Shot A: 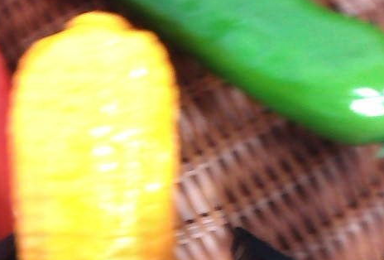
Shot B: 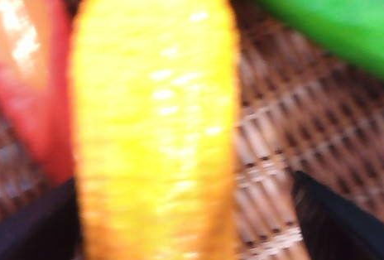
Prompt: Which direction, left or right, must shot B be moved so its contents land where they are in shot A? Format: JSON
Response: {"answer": "left"}

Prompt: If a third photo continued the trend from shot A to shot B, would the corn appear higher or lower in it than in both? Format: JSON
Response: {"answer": "higher"}

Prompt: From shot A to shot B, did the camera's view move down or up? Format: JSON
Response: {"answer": "down"}

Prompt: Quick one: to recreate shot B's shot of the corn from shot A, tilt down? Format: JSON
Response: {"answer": "yes"}

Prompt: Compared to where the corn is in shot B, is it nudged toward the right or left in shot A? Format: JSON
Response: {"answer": "left"}

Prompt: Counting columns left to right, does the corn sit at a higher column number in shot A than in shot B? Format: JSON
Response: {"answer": "no"}

